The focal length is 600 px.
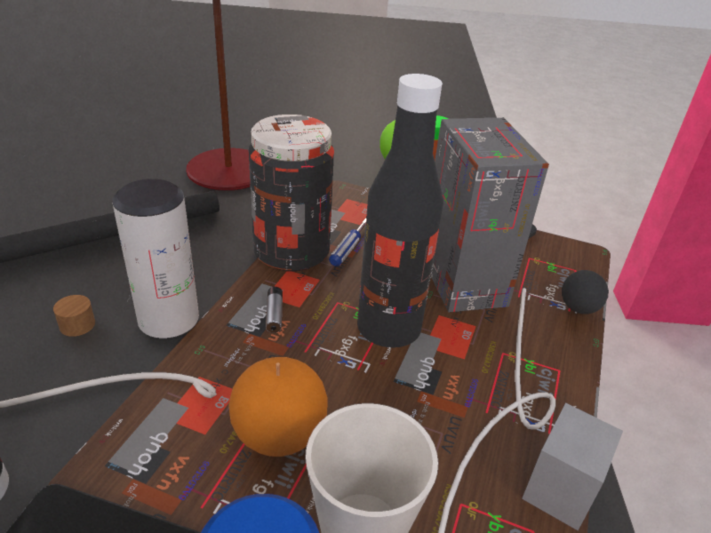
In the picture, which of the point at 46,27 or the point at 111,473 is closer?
the point at 111,473

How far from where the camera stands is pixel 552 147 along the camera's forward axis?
8.849 ft

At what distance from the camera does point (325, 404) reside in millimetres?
426

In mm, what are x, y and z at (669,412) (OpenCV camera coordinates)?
(781, 363, 1489)

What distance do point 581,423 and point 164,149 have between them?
641 millimetres

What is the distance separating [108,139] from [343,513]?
68.7cm

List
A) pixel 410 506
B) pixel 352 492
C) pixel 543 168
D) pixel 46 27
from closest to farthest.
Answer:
pixel 410 506
pixel 352 492
pixel 543 168
pixel 46 27

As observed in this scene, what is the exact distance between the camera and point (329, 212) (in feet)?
1.961

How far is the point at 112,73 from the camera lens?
1.034 metres

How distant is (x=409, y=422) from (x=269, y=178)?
0.274 m

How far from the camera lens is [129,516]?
15.14 inches

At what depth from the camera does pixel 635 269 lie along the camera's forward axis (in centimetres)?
172.3

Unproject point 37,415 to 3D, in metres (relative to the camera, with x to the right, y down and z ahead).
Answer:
(-0.242, 0.113, 0.456)

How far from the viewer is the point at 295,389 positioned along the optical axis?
408mm

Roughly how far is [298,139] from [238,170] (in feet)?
0.807

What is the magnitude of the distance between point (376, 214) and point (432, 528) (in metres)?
0.227

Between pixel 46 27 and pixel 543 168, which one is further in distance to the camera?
pixel 46 27

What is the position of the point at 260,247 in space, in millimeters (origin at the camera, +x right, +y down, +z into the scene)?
(-95, -19, 604)

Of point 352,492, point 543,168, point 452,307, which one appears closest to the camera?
point 352,492

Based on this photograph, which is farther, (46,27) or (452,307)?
(46,27)

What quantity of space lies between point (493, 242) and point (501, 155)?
3.08 inches

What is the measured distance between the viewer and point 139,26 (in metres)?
1.260

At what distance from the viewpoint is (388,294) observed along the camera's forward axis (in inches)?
19.63
